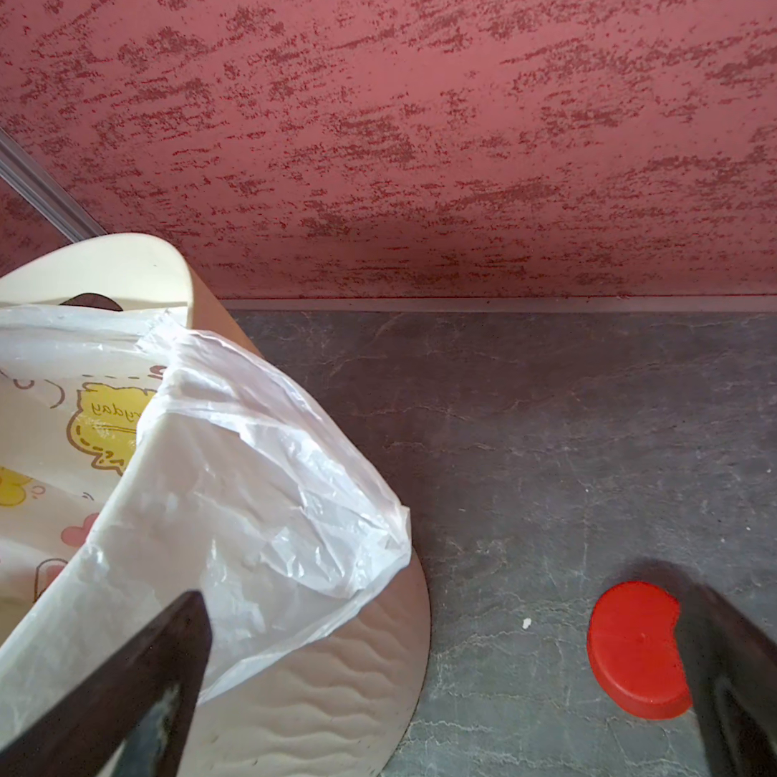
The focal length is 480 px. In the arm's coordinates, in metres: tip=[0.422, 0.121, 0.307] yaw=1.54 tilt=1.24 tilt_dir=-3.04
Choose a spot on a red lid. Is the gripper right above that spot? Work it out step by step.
Red lid: at (630, 642)
Where the gripper would land: (610, 766)
Offset right in the picture ≈ 0.028 m
Offset up in the picture ≈ 0.053 m
Picture right, in the arm's axes = (cos(yaw), sin(yaw)) = (cos(1.54), sin(1.54)) = (0.031, 1.000)
Picture up, in the arm's axes = (-sin(yaw), cos(yaw)) = (-1.000, 0.031)
Move = offset right × picture right + offset up × picture up = 0.028 × (0.031, 1.000) + 0.053 × (-1.000, 0.031) = (-0.052, 0.030) m
New position = tip + move = (0.422, 0.121) + (-0.052, 0.030) = (0.370, 0.151) m
Distance to move = √((-0.052)² + 0.030²) = 0.060 m
Lined up (within 0.02 m)? 0.060 ≥ 0.02, so no
